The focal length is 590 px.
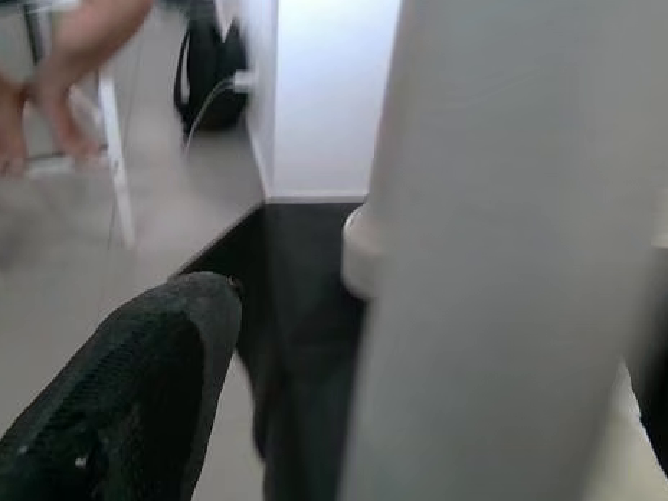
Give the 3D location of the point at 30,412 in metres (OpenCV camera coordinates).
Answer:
(-0.033, 0.018, 0.067)

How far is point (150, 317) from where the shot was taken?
8.1 cm

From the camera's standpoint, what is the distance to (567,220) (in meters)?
0.07

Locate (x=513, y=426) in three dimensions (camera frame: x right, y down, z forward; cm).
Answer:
(2.4, 2.4, 7.8)

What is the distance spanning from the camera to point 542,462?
0.264 feet

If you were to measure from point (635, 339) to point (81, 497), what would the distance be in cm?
7.2

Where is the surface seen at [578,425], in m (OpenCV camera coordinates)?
(0.034, 0.025, 0.081)

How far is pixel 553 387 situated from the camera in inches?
3.08

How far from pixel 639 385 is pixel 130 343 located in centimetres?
6.9

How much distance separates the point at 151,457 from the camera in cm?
7.2

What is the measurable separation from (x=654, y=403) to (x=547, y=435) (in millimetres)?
15

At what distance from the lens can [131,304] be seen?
8.5 cm

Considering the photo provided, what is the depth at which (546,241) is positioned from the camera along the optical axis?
72 mm

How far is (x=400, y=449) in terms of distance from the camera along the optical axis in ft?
0.28

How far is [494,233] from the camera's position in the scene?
0.241 ft

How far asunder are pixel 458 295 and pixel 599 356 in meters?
0.02
